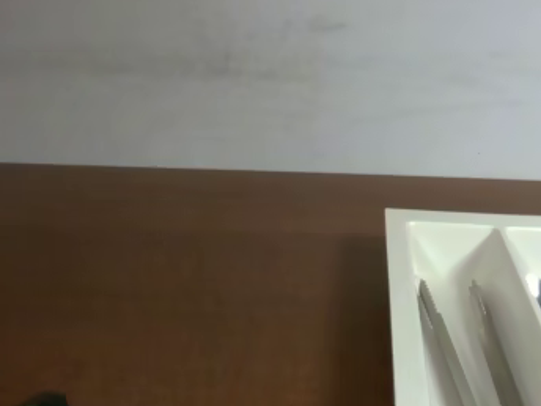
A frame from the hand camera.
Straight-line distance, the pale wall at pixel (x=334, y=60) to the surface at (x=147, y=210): 25.9 cm.
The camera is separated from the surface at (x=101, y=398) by 32.2 cm.
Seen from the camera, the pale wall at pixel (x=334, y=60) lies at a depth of 56.8 cm.
